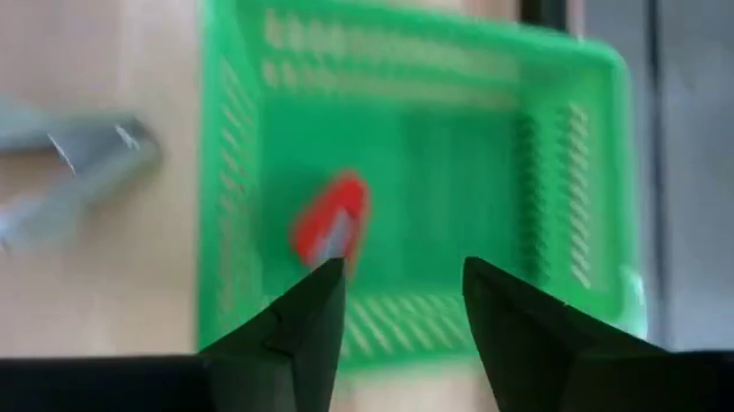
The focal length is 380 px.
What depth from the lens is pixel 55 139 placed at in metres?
0.124

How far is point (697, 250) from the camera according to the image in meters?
1.410

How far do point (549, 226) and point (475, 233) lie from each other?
0.033 metres

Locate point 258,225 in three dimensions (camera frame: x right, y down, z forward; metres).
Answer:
(-0.044, 0.008, 0.152)

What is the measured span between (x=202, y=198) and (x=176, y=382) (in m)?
0.073

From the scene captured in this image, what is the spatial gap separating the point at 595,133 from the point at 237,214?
14.0 centimetres

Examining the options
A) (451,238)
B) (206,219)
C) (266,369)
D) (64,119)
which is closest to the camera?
(266,369)

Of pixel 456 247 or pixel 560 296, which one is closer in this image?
pixel 560 296

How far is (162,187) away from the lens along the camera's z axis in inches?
5.84

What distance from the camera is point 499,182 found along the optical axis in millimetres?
189

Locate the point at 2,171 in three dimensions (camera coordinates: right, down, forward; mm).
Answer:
(-128, -12, 134)

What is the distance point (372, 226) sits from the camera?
0.169 meters

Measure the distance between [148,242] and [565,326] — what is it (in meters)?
0.144

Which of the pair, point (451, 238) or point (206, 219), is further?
point (451, 238)

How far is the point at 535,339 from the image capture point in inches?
2.67

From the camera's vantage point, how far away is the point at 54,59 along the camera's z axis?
141mm

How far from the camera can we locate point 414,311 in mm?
169
